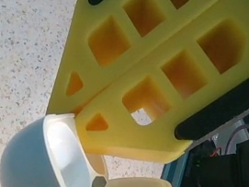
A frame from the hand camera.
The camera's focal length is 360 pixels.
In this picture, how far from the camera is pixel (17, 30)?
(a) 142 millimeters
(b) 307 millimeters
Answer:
b
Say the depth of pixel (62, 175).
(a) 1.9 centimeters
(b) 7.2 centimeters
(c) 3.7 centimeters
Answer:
b
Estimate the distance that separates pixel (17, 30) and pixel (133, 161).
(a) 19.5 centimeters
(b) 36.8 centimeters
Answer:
a
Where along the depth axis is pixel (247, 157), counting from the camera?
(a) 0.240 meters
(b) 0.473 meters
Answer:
b
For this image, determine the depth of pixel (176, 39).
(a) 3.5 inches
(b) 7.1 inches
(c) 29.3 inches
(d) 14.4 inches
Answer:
a
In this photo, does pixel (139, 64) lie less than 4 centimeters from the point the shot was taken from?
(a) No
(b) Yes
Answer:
a
